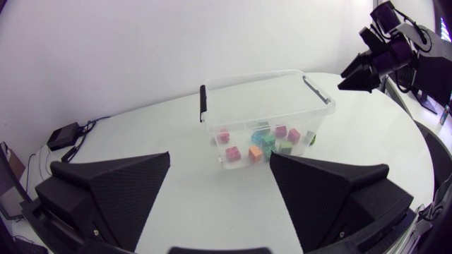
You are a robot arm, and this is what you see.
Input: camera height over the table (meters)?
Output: roughly 0.355 metres
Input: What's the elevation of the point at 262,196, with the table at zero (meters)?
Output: roughly 0.000 metres
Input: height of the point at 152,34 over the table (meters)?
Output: roughly 0.301 metres
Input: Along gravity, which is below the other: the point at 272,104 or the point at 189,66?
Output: the point at 272,104
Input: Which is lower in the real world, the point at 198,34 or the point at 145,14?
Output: the point at 198,34
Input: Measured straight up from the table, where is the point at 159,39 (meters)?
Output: roughly 0.272 metres
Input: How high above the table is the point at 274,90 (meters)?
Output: roughly 0.123 metres
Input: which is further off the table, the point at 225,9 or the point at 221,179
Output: the point at 225,9
